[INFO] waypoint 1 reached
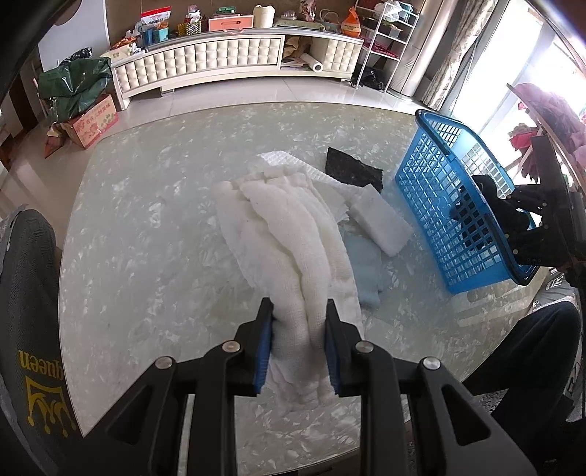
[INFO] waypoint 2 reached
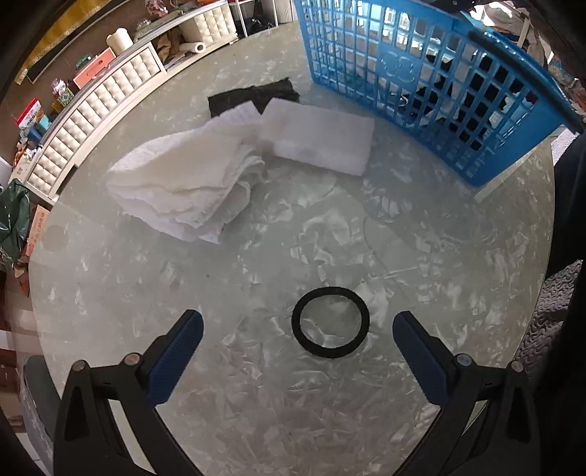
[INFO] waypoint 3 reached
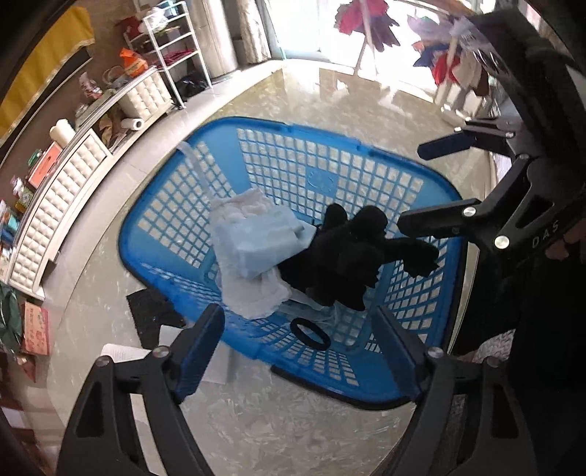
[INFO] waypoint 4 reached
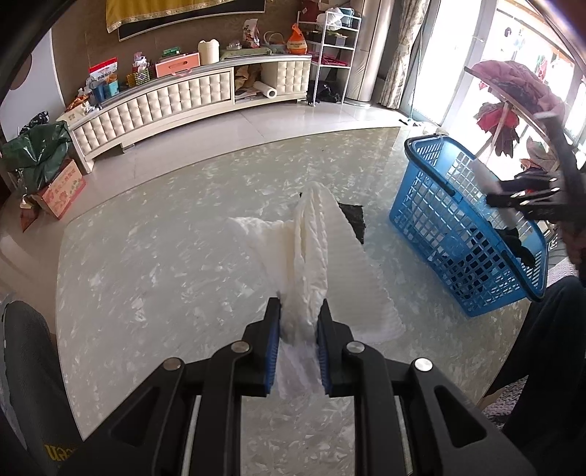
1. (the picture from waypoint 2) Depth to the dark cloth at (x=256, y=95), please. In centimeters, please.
approx. 19.4 cm
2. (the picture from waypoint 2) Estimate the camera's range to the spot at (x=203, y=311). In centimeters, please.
approx. 14.3 cm
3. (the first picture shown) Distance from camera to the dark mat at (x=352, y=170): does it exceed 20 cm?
yes
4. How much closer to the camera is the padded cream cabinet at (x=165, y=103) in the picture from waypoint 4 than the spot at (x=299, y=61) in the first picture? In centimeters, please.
25.9 cm
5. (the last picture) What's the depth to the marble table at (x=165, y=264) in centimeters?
approx. 25.3 cm
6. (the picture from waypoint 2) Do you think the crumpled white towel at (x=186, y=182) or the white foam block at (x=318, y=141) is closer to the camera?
the crumpled white towel
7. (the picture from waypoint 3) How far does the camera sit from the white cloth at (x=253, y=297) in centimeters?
approx. 20.3 cm
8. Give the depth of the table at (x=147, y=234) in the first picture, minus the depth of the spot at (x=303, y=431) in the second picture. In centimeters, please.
12.0 cm
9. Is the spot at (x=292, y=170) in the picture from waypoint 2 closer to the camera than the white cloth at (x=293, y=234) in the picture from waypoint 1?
no
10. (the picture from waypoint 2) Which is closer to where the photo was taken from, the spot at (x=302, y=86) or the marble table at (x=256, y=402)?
the marble table at (x=256, y=402)
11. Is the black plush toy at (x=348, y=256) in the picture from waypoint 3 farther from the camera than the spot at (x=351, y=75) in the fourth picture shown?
no
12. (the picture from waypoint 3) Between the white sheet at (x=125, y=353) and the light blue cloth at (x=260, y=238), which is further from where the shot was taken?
the white sheet
